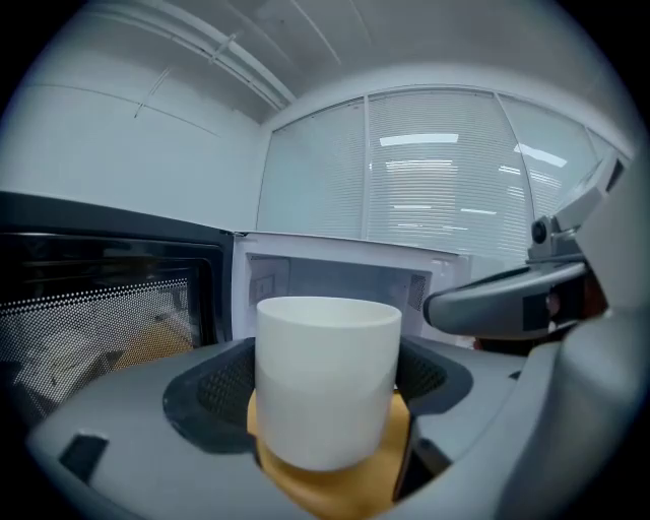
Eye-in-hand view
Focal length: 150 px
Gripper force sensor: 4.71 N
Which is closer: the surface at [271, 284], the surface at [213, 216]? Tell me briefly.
Closer: the surface at [271, 284]
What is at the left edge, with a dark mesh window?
It is the open door of a microwave.
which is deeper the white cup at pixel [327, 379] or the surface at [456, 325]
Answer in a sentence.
The surface at [456, 325] is more distant.
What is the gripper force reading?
4.71 N
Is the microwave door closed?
No
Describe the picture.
A white cup is held by a grey gripper in front of an open microwave, with windows covered by blinds behind it.
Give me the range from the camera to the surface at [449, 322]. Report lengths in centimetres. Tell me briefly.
Approximately 8.0 centimetres.
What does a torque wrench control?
How tightly a bolt is turned
